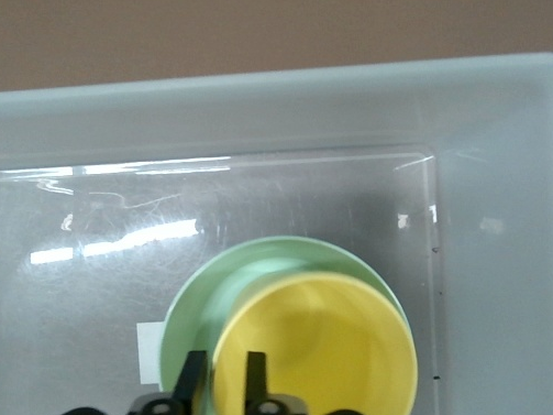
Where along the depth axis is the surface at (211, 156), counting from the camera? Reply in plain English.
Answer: 240 millimeters or so.
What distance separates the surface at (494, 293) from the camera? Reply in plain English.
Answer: 201 millimeters.
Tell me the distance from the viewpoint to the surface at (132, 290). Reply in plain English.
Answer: I'd estimate 236 millimeters.
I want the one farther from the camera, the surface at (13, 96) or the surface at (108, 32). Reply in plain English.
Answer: I'd go with the surface at (108, 32).
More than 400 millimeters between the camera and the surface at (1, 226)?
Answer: No
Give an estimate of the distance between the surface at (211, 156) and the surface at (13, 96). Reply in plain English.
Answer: Estimated: 116 millimeters.
